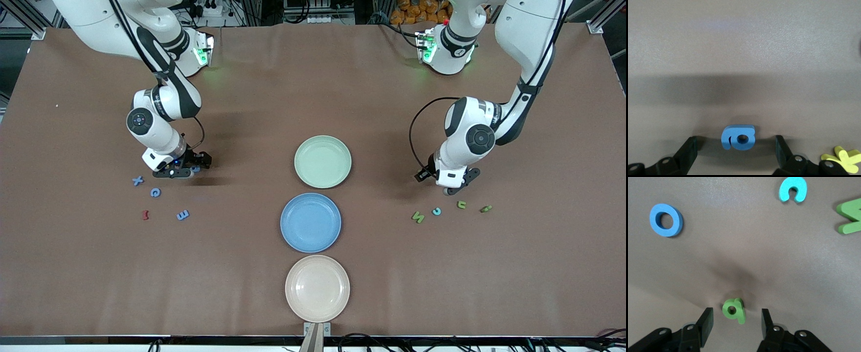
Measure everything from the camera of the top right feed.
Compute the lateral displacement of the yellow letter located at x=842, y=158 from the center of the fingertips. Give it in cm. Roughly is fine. right by 10
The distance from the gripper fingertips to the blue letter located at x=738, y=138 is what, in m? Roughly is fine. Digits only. 0.03
